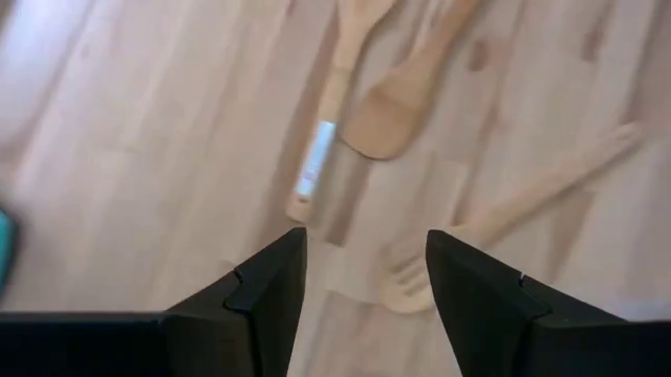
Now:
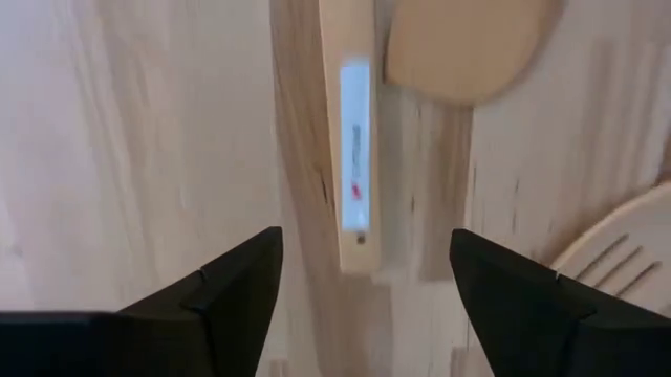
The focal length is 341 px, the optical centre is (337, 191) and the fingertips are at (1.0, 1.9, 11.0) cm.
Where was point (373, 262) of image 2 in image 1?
[305, 217]
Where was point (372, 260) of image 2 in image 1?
[305, 216]
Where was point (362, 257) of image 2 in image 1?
[300, 210]
